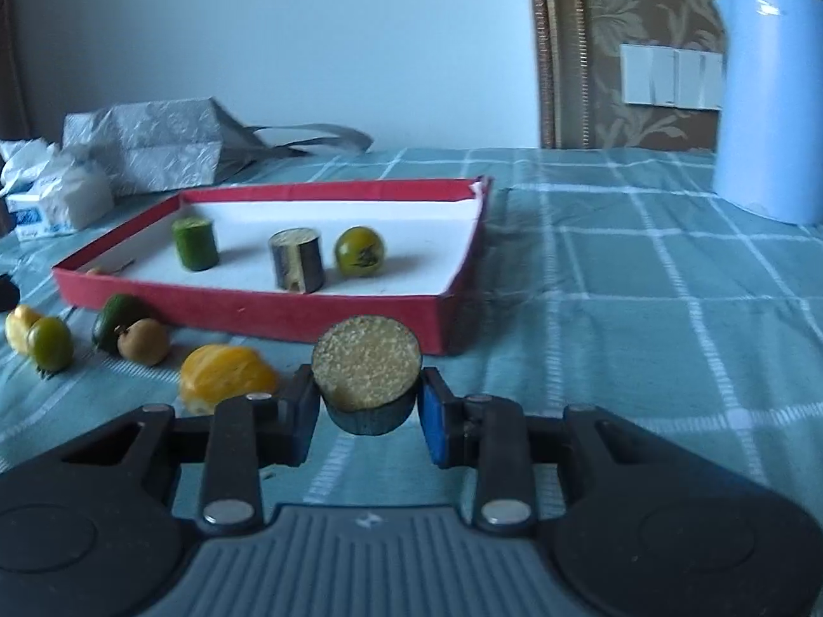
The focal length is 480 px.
Query: Using depth, how far is the blue kettle located at (759, 131) from the yellow fruit located at (216, 374)? Measure in centimeters.
Result: 48.8 centimeters.
Query: For my lab report, what is the width of the green tomato located at (357, 248)? Measure in centimeters.
Result: 3.3 centimeters.
Query: Between the blue kettle and the yellow fruit located at (216, 374), which is further from where the shot was taken?
Result: The blue kettle.
